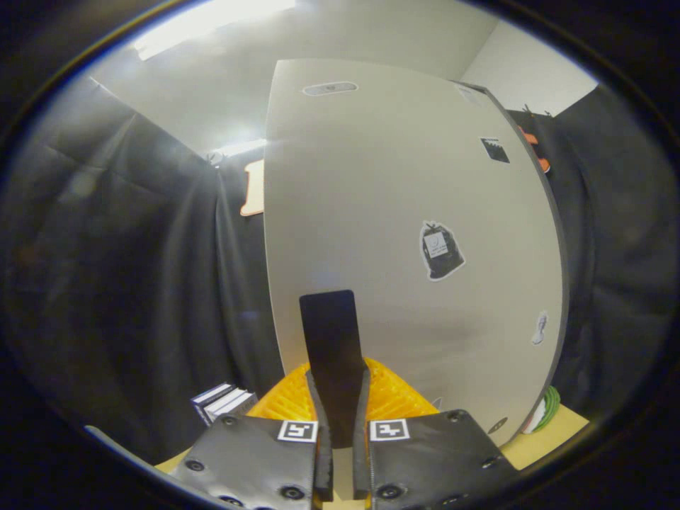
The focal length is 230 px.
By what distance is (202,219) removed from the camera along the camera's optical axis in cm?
89.6

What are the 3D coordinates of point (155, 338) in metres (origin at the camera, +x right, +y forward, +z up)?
(-0.599, 0.521, -0.299)

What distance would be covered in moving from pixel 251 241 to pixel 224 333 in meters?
0.475

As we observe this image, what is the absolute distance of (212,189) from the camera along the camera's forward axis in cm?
99.4

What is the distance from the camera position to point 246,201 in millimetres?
954

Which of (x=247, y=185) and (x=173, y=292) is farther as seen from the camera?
(x=247, y=185)

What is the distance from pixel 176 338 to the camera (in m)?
0.606

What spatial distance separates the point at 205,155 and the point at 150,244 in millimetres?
656

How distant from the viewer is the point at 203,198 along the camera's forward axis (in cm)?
91.3

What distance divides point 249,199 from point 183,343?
0.724 metres

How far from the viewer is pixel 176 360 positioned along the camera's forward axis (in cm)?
56.9

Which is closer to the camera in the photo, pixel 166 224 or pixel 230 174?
pixel 166 224

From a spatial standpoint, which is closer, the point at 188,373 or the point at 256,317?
the point at 188,373

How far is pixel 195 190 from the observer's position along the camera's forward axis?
0.857m

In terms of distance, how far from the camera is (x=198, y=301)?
0.783m

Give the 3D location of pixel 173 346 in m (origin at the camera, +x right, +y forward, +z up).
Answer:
(-0.574, 0.584, -0.347)

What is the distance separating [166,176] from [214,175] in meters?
0.370
